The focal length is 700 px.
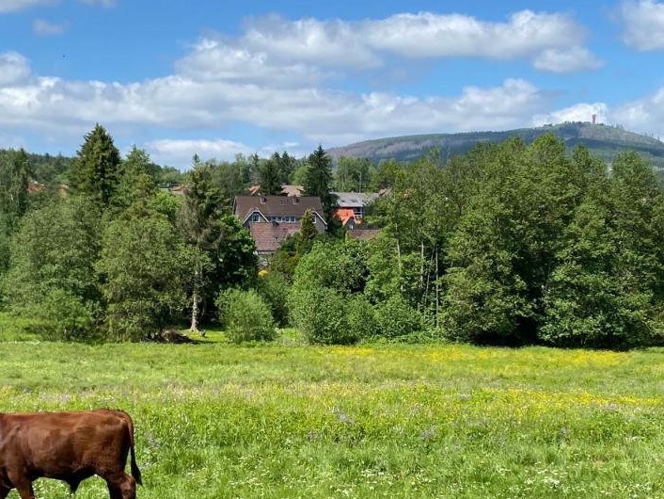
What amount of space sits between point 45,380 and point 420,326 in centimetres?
4103

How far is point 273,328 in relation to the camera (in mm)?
64485

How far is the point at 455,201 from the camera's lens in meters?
70.8

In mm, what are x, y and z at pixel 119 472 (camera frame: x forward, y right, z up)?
(11102, -3497, -3665)

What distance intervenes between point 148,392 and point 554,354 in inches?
1443

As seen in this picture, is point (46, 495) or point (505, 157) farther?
point (505, 157)

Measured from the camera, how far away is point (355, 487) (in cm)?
1400

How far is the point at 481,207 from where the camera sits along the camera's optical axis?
64080mm

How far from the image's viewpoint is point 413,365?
141 feet

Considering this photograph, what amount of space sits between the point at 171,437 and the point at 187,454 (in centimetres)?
197

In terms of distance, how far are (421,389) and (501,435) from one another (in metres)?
9.74

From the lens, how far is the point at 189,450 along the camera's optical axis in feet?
56.1

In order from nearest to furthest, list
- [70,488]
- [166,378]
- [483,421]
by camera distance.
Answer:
[70,488]
[483,421]
[166,378]

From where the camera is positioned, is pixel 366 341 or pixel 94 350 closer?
pixel 94 350

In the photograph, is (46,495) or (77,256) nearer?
(46,495)

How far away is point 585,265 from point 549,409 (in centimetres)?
4260

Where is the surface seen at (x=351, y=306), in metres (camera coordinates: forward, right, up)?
(65.09, 1.80, -5.41)

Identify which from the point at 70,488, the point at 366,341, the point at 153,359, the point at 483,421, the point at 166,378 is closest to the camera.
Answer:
the point at 70,488

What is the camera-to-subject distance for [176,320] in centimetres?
7582

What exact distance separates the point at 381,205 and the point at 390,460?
5537 cm

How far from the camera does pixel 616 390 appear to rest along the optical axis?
32711mm

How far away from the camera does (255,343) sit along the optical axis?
2318 inches

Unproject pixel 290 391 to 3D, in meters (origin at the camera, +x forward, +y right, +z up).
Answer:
(27.49, -1.68, -5.70)
